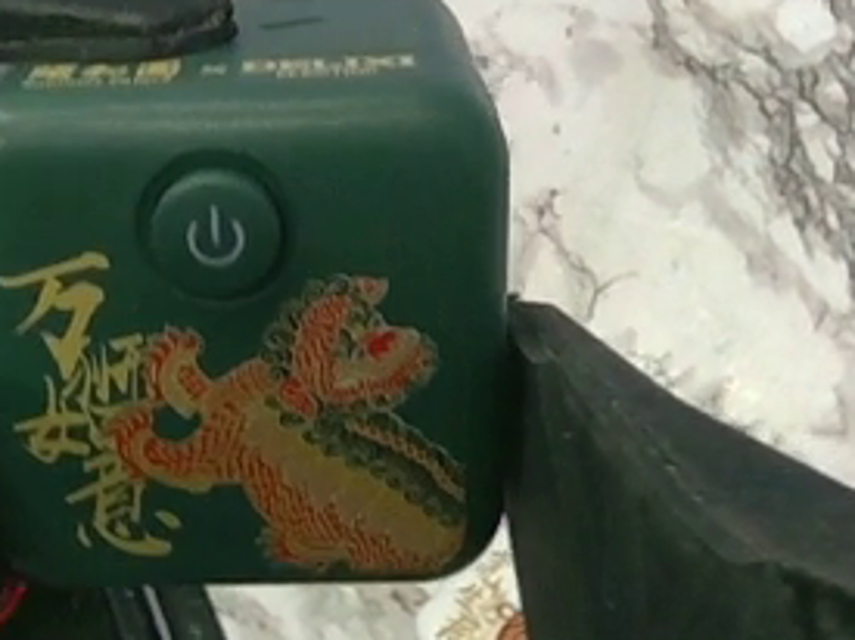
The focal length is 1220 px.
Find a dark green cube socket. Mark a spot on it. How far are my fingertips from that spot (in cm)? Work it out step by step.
Where the fingertips would meet: at (250, 333), depth: about 14.9 cm
Dark green cube socket: at (231, 256), depth: about 12.0 cm
Forward = object depth - fingertip depth = 12.0 - 14.9 = -2.9 cm
Right of the fingertips: about -0.1 cm
Down from the fingertips: about -1.1 cm
Straight-line distance = sqrt(forward^2 + right^2 + down^2) = sqrt((-2.9)^2 + (-0.1)^2 + (-1.1)^2) = 3.1 cm
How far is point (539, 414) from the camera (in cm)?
11.9
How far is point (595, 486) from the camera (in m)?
0.099
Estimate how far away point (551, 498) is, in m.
0.115
